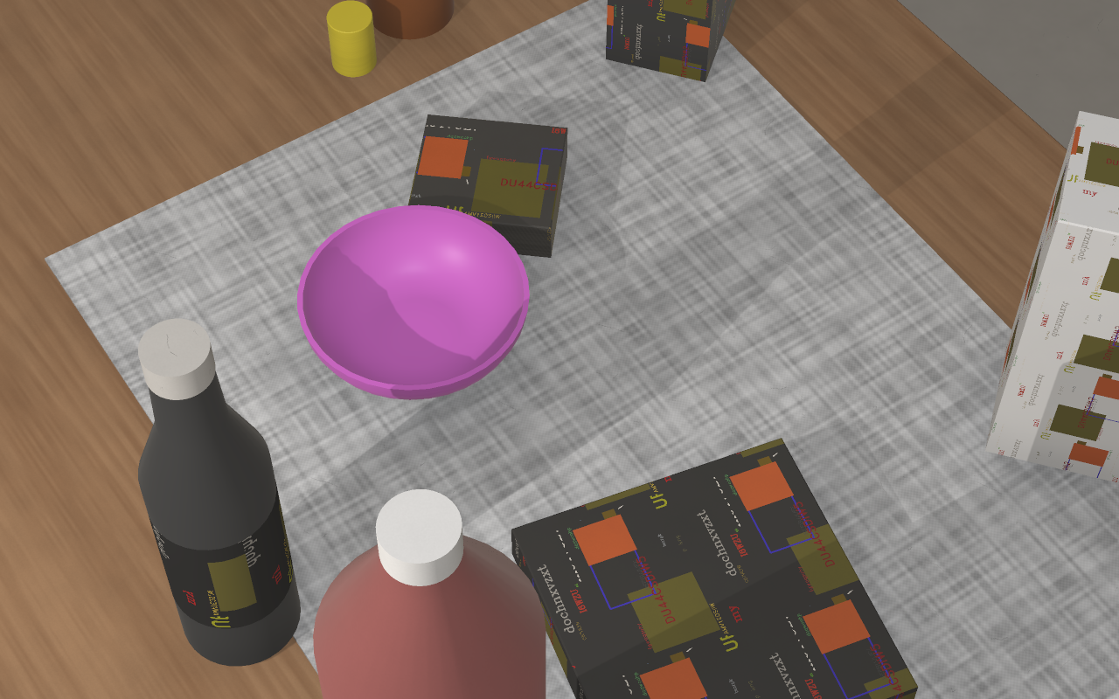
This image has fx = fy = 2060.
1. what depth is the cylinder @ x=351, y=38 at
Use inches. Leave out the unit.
48.7
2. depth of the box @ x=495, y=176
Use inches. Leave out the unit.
46.4
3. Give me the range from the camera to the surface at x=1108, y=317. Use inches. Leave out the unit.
38.9
